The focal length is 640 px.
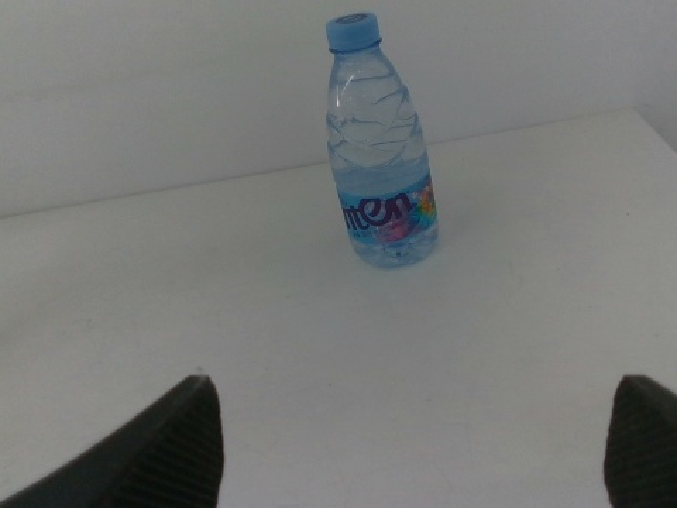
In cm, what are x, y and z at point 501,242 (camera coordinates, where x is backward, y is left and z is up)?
(-45.9, -11.9, 0.9)

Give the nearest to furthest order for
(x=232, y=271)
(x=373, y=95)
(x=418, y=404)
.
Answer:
1. (x=418, y=404)
2. (x=373, y=95)
3. (x=232, y=271)

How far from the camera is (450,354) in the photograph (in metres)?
0.369

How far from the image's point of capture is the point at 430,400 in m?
0.342

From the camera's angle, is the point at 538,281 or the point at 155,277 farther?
the point at 155,277

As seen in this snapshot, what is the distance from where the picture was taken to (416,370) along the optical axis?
36.4 cm

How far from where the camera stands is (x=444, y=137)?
2.114ft

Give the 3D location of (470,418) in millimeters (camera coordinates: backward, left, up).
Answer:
(-325, -68, -85)

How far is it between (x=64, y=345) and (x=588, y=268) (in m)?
0.364

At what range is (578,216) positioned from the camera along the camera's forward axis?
467mm

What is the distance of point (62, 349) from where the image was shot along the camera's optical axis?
0.461 m

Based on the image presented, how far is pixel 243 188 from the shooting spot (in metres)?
0.642

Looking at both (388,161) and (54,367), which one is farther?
(54,367)

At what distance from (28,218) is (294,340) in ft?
1.332

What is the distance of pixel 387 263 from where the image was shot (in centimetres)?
45.3

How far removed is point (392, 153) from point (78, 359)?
253 mm

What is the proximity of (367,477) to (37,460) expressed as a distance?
0.193 metres

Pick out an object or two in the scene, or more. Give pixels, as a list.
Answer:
- water bottle [381, 141]
